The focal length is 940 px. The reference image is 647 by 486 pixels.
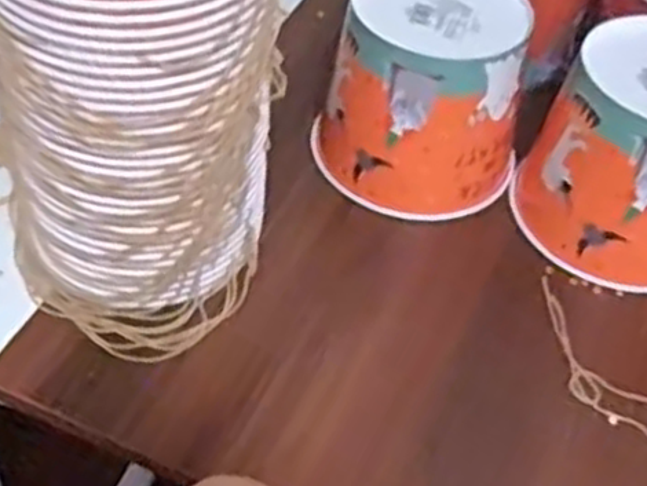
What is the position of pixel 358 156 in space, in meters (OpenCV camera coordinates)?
(0.026, -0.066, 0.708)

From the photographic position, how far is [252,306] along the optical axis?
0.642 metres

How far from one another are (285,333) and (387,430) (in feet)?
0.317

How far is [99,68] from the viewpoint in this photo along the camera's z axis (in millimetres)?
500

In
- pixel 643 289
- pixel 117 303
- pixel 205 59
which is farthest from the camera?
pixel 643 289

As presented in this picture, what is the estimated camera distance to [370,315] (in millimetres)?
650

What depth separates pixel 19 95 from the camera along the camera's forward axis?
528 millimetres

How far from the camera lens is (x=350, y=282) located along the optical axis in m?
0.669

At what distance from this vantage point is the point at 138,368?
0.602m

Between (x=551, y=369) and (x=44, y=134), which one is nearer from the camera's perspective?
(x=44, y=134)

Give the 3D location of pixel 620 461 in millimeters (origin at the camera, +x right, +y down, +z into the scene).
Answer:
(184, 136, 583)

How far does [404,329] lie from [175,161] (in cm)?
20.4

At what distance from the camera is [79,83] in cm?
50.7

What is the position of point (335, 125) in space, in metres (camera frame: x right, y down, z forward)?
(0.009, -0.090, 0.720)

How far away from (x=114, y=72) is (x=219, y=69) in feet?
0.185

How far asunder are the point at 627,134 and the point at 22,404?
16.76 inches

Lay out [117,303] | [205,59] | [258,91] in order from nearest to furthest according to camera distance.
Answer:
[205,59], [258,91], [117,303]

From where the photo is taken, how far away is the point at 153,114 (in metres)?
0.522

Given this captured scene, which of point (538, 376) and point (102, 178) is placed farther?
point (538, 376)

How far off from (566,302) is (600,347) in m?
0.044

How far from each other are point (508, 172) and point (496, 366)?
0.194m

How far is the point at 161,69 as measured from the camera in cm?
50.2
